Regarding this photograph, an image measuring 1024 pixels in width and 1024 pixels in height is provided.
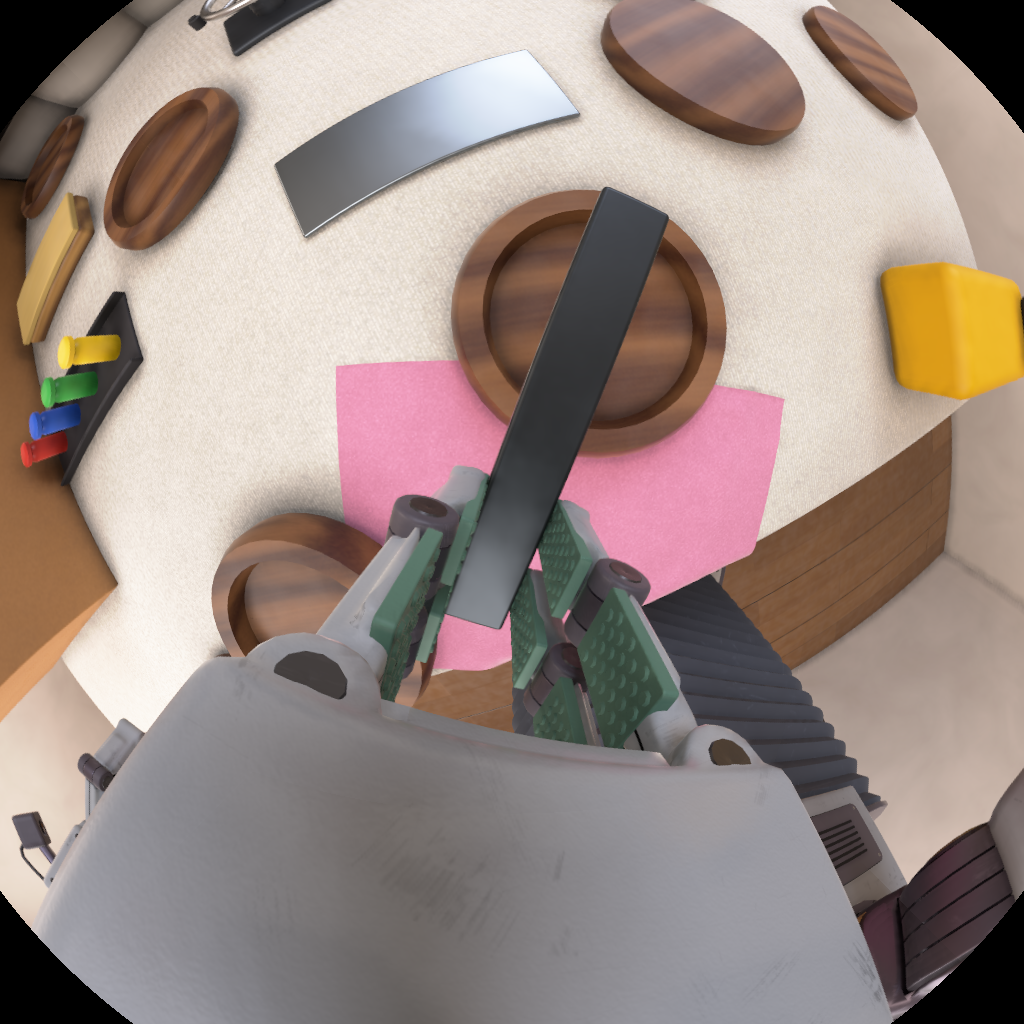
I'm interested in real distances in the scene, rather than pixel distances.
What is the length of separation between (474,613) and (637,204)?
161 millimetres

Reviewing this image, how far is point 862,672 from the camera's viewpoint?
3.565 feet

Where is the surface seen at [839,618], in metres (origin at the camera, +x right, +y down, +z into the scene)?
(1.502, 0.489, 1.262)

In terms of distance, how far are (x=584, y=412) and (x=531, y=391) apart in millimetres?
18

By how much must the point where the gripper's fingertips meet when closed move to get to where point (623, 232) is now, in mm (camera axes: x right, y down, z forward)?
(41, -110, -30)

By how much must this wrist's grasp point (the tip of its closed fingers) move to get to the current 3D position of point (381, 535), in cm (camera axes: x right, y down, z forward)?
(-9.5, -0.1, 15.2)

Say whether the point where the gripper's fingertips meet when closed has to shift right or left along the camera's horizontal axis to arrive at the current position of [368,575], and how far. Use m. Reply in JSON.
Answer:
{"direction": "left", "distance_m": 0.021}

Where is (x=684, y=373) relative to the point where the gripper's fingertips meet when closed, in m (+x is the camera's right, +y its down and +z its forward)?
(0.117, -0.109, 0.095)

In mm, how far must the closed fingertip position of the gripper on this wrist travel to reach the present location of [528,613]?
18

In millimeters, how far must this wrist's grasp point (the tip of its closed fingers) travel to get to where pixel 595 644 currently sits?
52

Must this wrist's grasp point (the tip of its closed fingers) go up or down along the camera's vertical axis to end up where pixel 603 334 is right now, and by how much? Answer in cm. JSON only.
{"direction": "up", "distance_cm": 7.5}

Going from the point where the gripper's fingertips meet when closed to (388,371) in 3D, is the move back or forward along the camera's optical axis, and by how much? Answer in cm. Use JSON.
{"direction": "forward", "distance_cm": 11.0}

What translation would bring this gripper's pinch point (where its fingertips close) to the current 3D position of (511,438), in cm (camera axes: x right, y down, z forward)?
(0.4, -4.3, -0.5)

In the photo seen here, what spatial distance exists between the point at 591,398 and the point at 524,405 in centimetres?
2.2

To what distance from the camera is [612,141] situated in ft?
0.58

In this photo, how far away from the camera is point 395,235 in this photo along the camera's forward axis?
0.672 ft

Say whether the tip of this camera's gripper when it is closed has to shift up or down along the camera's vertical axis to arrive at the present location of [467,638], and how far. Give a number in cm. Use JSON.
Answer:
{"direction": "down", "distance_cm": 8.9}

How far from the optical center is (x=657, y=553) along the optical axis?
11.27 inches

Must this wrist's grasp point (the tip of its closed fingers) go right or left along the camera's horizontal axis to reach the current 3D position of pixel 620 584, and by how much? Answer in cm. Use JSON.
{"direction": "right", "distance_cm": 3.0}

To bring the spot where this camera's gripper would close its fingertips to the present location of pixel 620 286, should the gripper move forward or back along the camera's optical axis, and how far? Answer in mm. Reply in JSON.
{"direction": "back", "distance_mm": 23}
